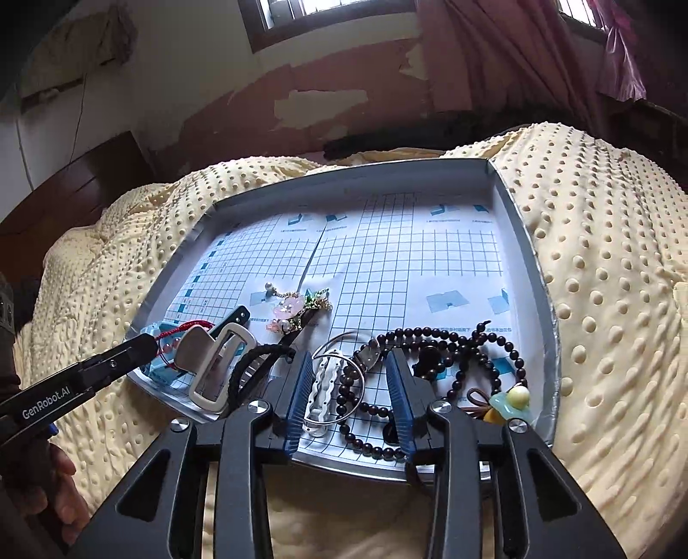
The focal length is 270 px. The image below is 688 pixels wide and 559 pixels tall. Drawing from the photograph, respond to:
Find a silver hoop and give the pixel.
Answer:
(344,366)

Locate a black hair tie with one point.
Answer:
(258,361)

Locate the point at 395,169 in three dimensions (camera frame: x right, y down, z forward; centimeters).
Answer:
(4.9, -11.9, 23.8)

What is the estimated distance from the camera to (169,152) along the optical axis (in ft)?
3.436

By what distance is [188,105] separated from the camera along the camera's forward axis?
855 millimetres

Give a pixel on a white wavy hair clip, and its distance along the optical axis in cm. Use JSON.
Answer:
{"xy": [320, 387], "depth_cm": 15.2}

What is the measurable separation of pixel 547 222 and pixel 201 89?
1.337m

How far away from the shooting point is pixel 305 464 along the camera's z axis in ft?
0.327

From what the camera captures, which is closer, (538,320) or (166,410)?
(538,320)

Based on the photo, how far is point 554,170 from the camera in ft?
0.646

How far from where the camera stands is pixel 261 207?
1.001ft

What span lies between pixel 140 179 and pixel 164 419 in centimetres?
147.5

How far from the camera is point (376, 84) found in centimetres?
72.6

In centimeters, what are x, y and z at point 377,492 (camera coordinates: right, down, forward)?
(1.6, 10.2, 10.5)

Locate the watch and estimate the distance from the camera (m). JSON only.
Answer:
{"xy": [157, 370], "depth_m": 0.168}

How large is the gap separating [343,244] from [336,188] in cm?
7.8

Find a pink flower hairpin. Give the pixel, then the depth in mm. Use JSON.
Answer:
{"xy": [293, 312], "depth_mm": 173}

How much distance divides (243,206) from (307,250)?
14.0 centimetres

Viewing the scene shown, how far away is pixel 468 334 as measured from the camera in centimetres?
14.4

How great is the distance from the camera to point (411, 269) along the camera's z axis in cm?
18.9

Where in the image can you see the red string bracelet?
[169, 333]

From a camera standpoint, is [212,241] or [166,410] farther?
[212,241]

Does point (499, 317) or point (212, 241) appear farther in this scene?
point (212, 241)
